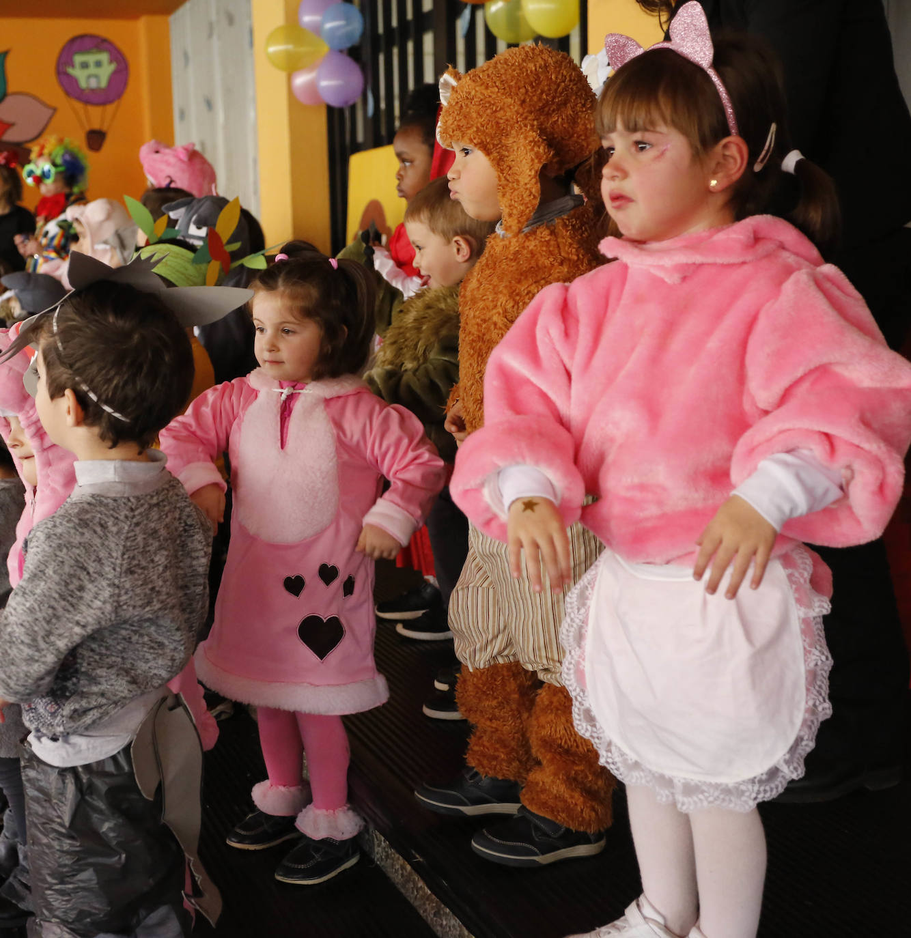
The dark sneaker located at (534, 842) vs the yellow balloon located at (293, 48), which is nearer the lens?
The dark sneaker
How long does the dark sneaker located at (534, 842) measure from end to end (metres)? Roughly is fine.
0.2 metres
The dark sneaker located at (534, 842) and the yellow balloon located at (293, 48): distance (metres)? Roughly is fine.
2.7 metres
